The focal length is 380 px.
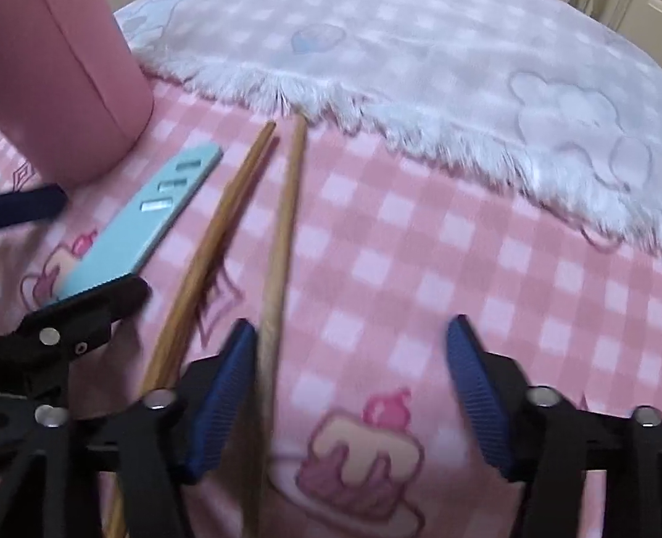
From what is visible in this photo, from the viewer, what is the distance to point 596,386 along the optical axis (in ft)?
0.360

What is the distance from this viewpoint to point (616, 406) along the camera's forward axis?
10.5cm

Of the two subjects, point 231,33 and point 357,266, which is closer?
point 357,266

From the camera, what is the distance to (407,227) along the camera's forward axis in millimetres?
138

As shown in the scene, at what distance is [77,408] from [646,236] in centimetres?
24.9

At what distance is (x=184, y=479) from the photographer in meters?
0.067

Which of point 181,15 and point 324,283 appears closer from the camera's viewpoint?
point 324,283

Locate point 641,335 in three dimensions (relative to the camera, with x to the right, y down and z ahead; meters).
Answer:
(0.122, 0.031, 0.113)

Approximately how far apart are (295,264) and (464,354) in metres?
0.066

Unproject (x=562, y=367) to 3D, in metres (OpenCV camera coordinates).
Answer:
(0.081, 0.037, 0.114)

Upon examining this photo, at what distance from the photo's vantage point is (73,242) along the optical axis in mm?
149

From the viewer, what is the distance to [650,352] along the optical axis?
110 mm

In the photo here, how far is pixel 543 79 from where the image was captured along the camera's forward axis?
0.157 metres

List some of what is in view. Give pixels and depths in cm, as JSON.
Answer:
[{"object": "table", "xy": [566, 292], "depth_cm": 12.3}, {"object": "white fringed cloth", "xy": [442, 51], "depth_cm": 16.7}]

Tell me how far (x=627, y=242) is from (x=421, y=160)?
0.098m

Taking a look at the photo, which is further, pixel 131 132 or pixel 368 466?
pixel 131 132

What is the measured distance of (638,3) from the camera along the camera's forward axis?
1.050ft

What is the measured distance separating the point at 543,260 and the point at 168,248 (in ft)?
0.479
